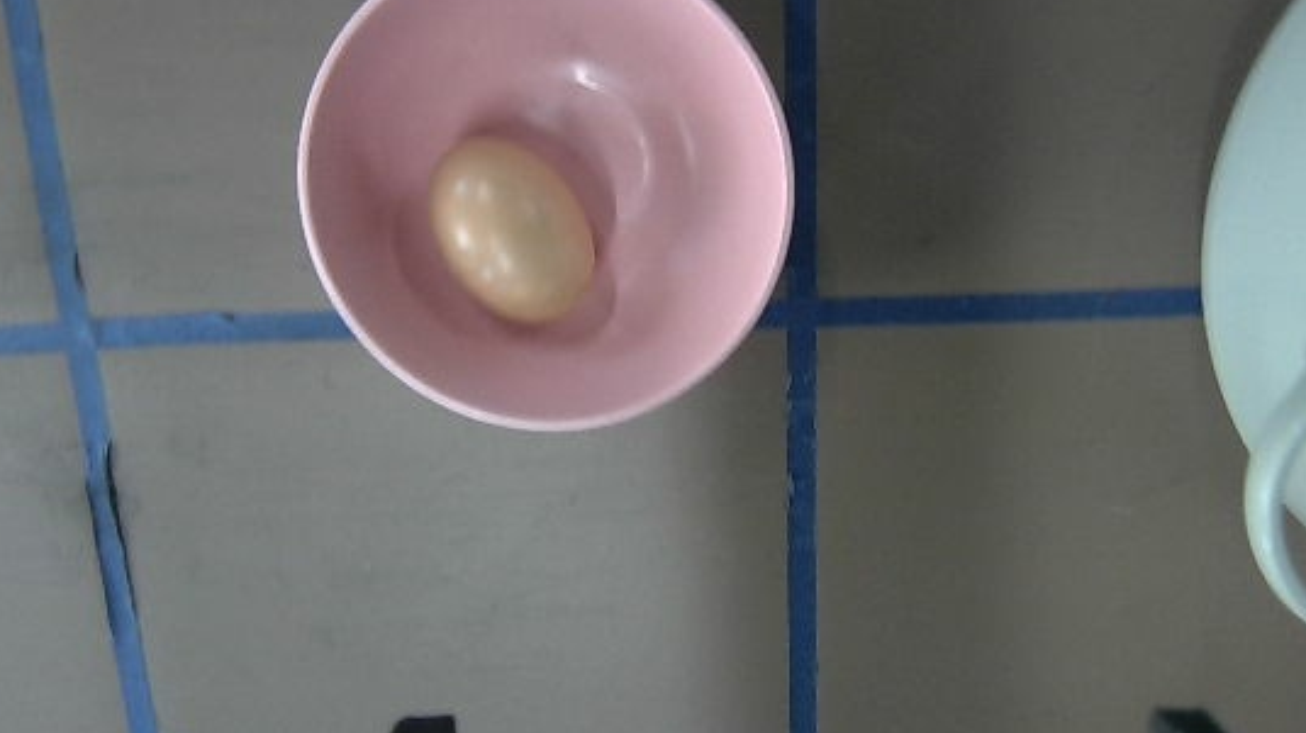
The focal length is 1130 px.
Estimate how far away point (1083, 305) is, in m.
0.37
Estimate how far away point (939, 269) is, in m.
0.37
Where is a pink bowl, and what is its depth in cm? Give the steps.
Pixel: (564, 40)
Edges: (298, 180), (790, 180)
Size in pixels = 790 - 298 = 492 px
Physical size ~ 13.2 cm
Depth = focal length * physical size / size in pixels = 1130 * 13.2 / 492 = 30.3 cm
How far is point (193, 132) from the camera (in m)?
0.35
